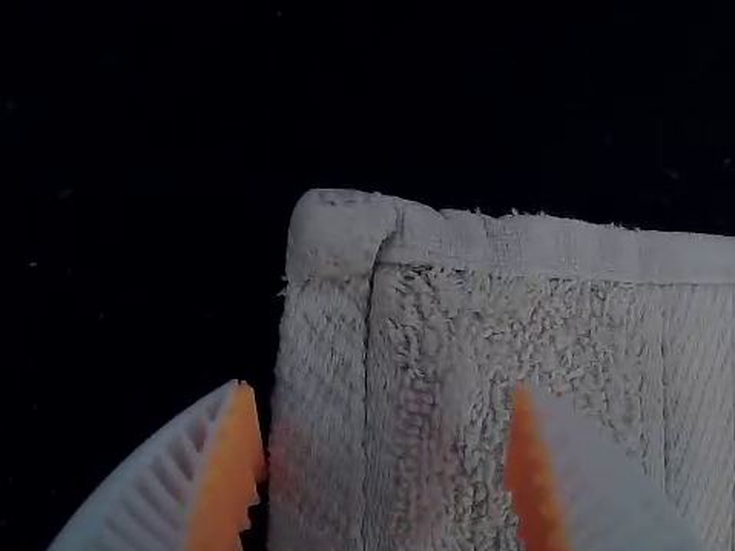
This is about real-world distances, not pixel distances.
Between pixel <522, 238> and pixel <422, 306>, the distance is 19 mm.
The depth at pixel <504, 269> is 124 mm.
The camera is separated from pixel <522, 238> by 126 mm.
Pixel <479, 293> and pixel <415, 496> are 31 mm apart.
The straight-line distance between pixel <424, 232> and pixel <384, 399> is 24 mm.
